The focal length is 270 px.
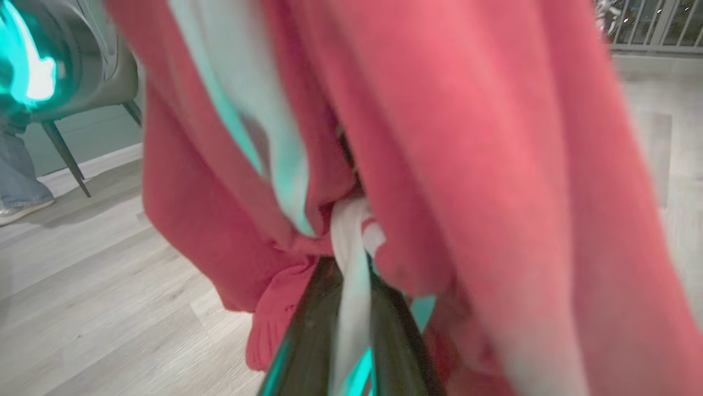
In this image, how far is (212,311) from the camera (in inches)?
34.04

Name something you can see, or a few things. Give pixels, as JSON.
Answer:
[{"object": "chair leg", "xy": [67, 155]}]
